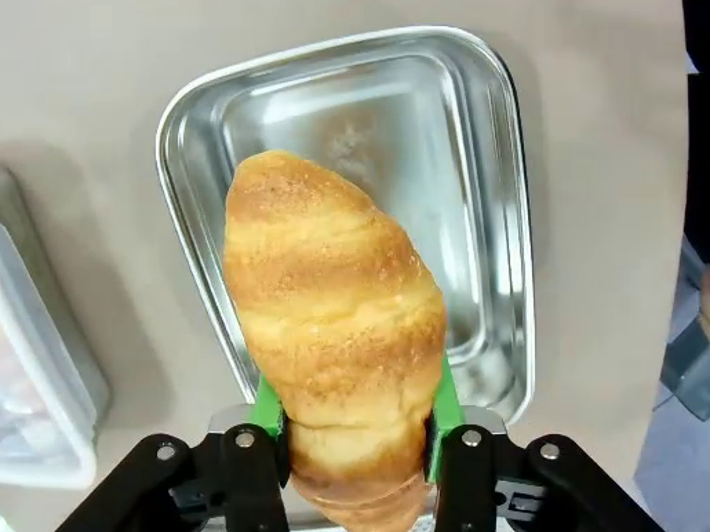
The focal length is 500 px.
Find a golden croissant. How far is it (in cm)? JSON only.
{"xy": [334, 324], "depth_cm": 10.3}
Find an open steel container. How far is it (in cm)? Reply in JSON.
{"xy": [451, 159], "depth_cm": 21.9}
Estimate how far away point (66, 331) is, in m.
0.241
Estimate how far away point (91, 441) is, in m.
0.223
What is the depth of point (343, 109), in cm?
21.3
